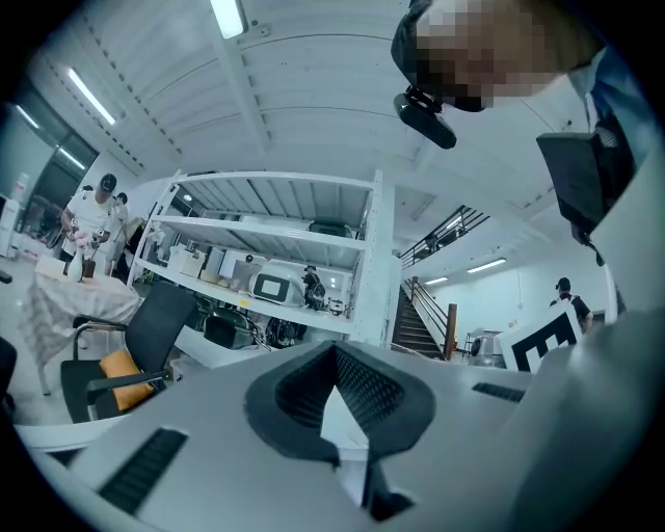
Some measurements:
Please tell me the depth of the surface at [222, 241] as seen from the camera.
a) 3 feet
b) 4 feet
b
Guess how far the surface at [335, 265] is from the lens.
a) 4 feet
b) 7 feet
a
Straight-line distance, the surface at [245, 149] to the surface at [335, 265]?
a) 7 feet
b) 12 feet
a
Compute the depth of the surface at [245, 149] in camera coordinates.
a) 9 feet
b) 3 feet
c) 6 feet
c
